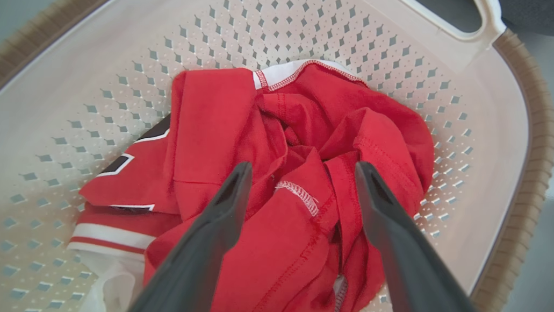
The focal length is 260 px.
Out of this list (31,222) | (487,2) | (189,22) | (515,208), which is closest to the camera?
(515,208)

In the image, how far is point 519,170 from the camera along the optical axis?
11.8cm

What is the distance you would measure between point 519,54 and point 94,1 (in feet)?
0.754

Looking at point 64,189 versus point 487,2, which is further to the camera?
point 64,189

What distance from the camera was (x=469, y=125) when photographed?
16.4cm

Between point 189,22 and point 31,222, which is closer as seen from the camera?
point 31,222

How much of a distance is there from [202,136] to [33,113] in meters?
0.092

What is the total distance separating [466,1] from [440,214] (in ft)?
1.001

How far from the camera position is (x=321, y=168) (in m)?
0.181

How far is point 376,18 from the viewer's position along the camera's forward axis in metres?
0.188

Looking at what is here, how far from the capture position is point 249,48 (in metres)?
0.244

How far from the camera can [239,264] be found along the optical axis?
0.513ft

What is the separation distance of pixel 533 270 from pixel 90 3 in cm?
42.7

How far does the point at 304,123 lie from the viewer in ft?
0.728

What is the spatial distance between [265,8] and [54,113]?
16.3 centimetres

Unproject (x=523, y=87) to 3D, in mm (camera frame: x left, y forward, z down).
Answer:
(-140, 130, -39)

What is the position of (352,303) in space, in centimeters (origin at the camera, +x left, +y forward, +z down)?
(-5.0, 16.2, 9.7)

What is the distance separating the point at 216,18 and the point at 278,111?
84 millimetres

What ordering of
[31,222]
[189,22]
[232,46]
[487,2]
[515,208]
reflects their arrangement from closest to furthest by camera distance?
[515,208] < [487,2] < [31,222] < [189,22] < [232,46]

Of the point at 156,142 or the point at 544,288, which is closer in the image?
the point at 156,142

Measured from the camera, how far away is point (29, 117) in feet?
0.462

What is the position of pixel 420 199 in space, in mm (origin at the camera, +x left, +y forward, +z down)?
(-94, 160, 28)

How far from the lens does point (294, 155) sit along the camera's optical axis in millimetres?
196
